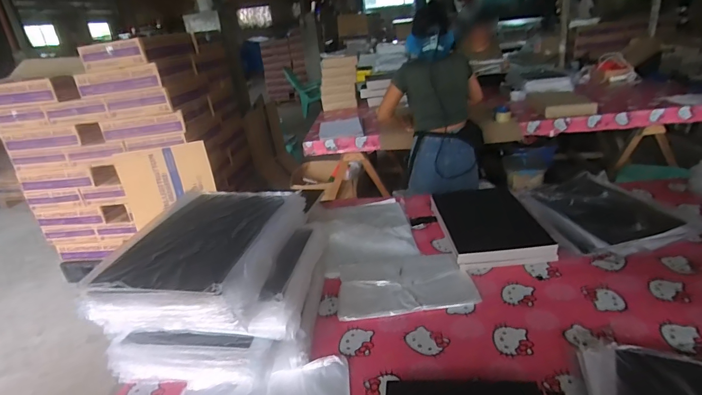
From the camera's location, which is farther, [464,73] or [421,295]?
[464,73]

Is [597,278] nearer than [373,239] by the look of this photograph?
Yes

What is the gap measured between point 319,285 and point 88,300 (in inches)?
19.77

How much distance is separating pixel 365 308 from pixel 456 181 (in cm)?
133.8

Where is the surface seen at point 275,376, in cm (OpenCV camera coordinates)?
(-15.2, 36.1, 81.5)

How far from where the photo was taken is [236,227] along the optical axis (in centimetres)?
82.1

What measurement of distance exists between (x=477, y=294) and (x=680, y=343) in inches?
15.42

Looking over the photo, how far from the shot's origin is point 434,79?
1929 mm

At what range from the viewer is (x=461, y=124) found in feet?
6.628

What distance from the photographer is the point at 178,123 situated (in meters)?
2.562

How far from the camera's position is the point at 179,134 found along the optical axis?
2595mm

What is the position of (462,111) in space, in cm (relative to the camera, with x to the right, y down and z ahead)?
(55.2, -42.4, 199.1)

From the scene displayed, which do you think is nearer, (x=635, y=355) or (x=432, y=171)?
(x=635, y=355)

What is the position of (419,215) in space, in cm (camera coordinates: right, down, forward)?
(24.0, 6.4, 141.6)

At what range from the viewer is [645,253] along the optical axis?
1.079 metres

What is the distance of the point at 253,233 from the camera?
2.607ft

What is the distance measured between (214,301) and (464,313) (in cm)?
56.2

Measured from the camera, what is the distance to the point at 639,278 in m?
0.970

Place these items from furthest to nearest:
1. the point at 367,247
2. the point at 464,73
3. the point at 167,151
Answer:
the point at 167,151 → the point at 464,73 → the point at 367,247

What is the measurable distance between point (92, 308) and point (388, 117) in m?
1.719

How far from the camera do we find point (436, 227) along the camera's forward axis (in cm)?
128.4

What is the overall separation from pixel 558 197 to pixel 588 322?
552 mm

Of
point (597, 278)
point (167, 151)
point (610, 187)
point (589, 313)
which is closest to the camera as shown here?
point (589, 313)
